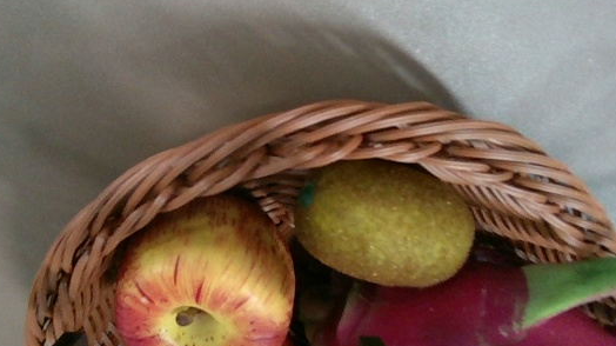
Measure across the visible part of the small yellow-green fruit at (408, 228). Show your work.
True size ≈ 6.5 cm
Edges: (298, 204), (472, 242)
Size in pixels = √((472 − 298)² + (242 − 204)²) = 178 px
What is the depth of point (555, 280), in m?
0.17
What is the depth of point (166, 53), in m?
0.18
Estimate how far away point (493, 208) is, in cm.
18.9
